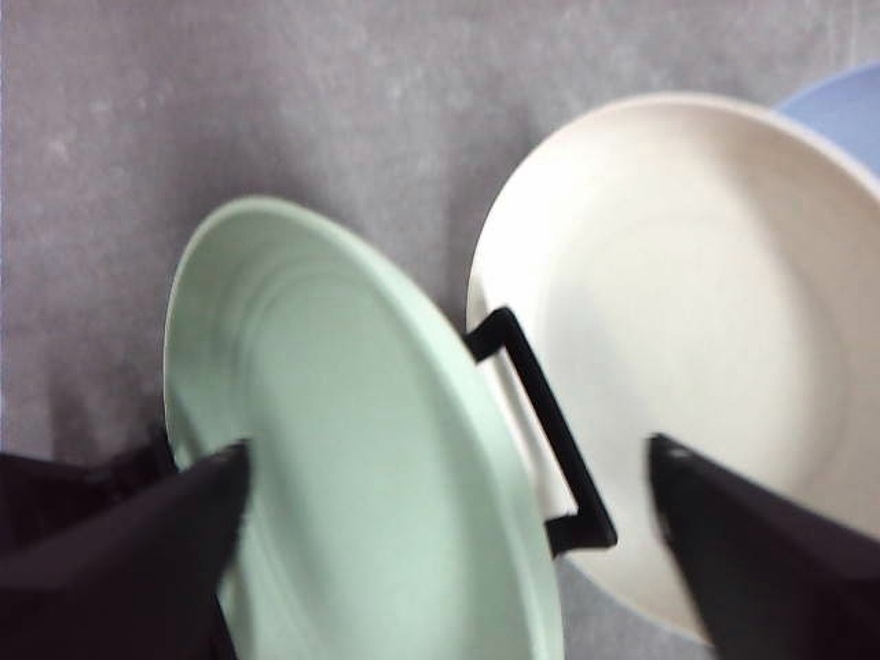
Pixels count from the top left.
On which side should I place a label so it stays clear of the blue plate at (x=842, y=106), left or right? Format: JSON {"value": "left"}
In an upside-down mirrored copy of this picture, flipped only top to bottom, which half holds the part of the blue plate at (x=842, y=106): left or right? Format: JSON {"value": "right"}
